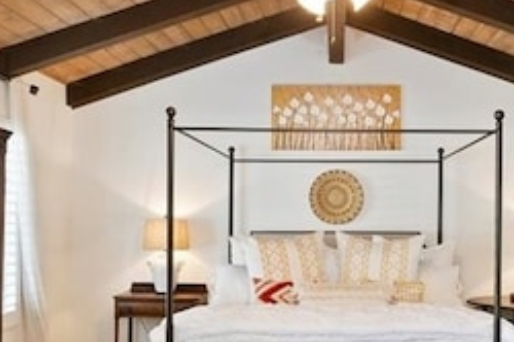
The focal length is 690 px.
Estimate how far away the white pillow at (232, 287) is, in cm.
530.1
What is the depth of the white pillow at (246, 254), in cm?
549.2
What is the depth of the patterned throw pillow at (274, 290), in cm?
503.1
